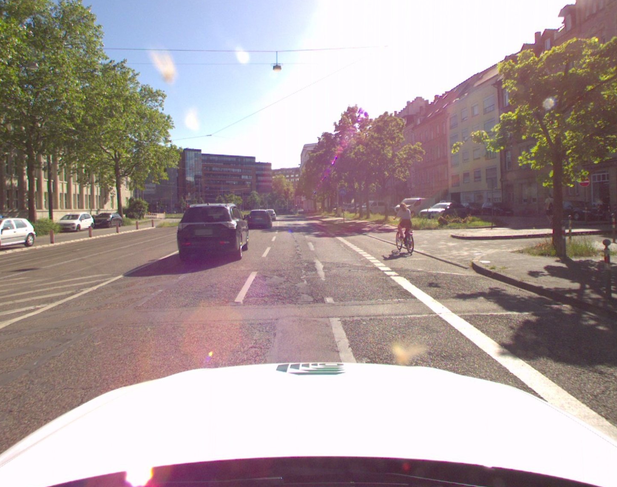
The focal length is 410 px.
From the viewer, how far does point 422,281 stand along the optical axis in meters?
8.68

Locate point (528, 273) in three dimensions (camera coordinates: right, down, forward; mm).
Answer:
(4579, 581, 8744)

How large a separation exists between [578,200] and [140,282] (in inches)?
1241

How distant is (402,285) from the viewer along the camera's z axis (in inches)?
325

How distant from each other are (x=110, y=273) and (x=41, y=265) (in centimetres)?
377

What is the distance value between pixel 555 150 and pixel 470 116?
45.7 m

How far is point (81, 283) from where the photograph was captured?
9153 millimetres

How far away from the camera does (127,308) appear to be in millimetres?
6763

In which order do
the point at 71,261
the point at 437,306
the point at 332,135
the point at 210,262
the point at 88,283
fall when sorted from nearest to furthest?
1. the point at 437,306
2. the point at 88,283
3. the point at 210,262
4. the point at 71,261
5. the point at 332,135

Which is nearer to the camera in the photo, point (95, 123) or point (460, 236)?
point (460, 236)

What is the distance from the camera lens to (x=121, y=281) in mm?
9108

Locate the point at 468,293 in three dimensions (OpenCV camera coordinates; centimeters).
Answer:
(286, 86, 751)

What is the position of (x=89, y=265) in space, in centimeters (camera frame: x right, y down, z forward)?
(-648, 61, 1221)

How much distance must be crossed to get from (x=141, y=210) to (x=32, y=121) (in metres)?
39.8

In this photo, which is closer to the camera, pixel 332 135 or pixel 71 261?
pixel 71 261

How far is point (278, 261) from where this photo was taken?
11.9m

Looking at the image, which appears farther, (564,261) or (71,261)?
(71,261)

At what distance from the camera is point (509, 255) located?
37.8 feet

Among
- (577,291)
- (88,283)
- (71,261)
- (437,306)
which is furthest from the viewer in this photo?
(71,261)

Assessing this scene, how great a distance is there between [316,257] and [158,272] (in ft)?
14.8

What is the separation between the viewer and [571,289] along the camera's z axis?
23.4ft

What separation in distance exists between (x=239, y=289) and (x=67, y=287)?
3671 mm

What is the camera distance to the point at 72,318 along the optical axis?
20.0 feet
